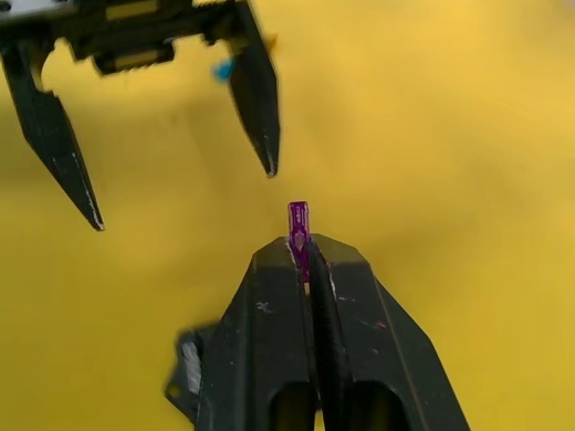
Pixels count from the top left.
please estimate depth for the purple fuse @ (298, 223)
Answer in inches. About 3.8 in from the camera.
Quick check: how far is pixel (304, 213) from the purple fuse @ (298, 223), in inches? roughly 0.2 in
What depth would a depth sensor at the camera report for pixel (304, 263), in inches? About 3.5 in.
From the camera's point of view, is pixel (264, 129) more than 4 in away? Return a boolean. true
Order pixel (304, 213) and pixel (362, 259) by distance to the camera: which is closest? I'd say pixel (362, 259).
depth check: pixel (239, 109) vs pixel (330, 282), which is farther I think pixel (239, 109).
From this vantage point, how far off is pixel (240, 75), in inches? Somewhere near 7.2 in.
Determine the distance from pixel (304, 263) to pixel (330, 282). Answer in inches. Approximately 0.6 in.
